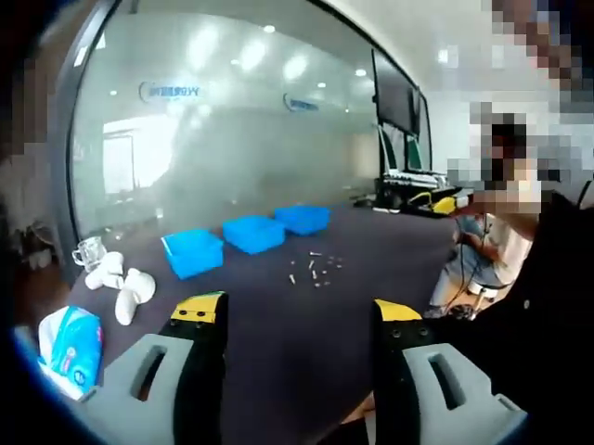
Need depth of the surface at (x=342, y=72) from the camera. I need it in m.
about 1.044 m

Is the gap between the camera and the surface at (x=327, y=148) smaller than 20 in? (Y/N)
N

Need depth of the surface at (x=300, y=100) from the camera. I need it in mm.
about 872 mm

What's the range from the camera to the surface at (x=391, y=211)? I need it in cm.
about 76.7 cm

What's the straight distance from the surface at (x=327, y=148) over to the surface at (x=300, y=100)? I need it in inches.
about 12.3 in

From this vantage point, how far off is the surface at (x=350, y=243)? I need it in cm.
about 49.0 cm

